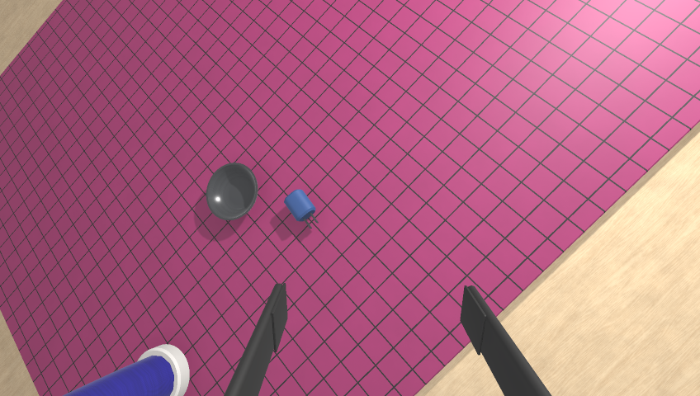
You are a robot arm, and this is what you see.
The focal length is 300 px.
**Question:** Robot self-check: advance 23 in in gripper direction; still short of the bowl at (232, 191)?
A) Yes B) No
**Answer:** B

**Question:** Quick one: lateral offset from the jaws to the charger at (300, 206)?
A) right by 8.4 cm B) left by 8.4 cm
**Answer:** B

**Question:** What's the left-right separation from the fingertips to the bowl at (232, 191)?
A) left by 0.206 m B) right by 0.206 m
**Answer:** A

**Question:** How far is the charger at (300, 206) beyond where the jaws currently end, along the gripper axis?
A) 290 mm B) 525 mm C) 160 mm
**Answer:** A

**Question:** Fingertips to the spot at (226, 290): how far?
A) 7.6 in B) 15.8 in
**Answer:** B

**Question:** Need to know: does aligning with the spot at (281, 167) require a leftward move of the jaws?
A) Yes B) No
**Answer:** A

